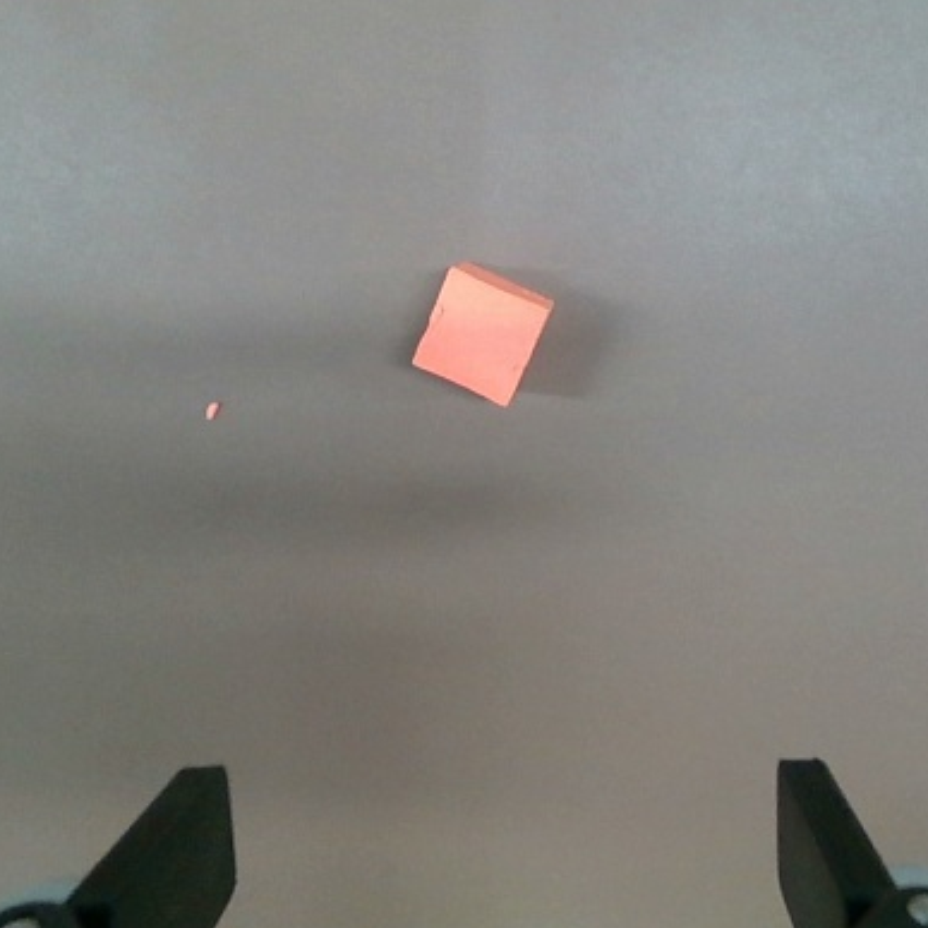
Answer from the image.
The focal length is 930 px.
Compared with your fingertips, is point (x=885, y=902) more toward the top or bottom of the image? Bottom
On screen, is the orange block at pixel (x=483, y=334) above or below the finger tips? Above
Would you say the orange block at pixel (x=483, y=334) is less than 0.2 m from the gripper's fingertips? No
